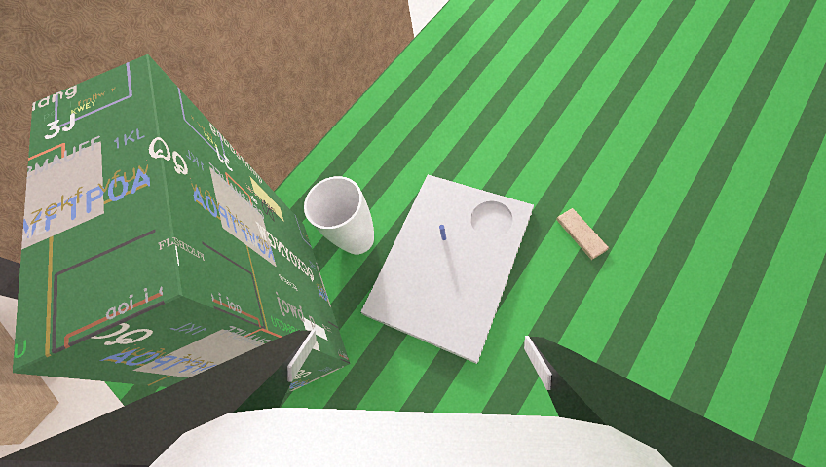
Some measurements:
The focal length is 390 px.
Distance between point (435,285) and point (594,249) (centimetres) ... 16 cm
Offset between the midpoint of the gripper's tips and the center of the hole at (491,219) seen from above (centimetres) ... 17 cm
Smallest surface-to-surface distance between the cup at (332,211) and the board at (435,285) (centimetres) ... 2 cm
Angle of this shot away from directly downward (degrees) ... 27 degrees
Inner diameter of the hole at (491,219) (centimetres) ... 4 cm
